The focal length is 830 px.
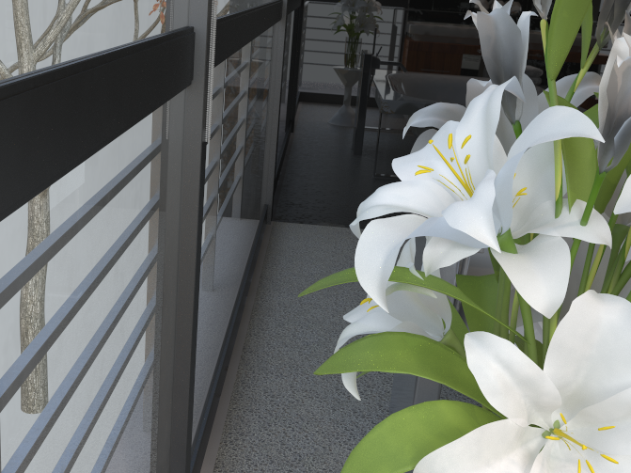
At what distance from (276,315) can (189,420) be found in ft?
4.82

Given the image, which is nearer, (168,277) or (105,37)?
(105,37)

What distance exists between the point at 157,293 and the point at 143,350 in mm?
882

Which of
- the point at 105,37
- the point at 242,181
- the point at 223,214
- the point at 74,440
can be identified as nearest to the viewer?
the point at 105,37

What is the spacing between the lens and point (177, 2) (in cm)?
235

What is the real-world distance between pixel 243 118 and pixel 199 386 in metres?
1.39

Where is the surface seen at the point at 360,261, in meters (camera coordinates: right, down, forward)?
(0.03, 0.02, 0.64)

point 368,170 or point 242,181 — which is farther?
point 368,170

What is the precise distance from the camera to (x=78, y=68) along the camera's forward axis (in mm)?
720

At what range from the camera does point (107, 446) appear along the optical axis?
2.34 meters

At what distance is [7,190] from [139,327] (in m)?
1.82

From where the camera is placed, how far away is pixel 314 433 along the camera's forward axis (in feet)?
7.41

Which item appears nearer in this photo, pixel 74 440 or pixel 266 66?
pixel 74 440

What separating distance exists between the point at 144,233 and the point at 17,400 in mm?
474

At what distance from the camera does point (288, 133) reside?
4.07 metres

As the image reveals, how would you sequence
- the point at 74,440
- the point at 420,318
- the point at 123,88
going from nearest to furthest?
the point at 420,318, the point at 123,88, the point at 74,440

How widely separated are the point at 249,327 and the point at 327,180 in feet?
4.59

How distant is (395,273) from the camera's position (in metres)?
0.74

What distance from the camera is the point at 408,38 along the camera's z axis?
393 centimetres

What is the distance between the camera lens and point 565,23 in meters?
0.66

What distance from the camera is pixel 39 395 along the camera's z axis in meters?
8.15

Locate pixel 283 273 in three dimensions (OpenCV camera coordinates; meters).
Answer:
(-0.13, 0.15, 3.47)

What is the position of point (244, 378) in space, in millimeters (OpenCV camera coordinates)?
(-215, 431, 2528)
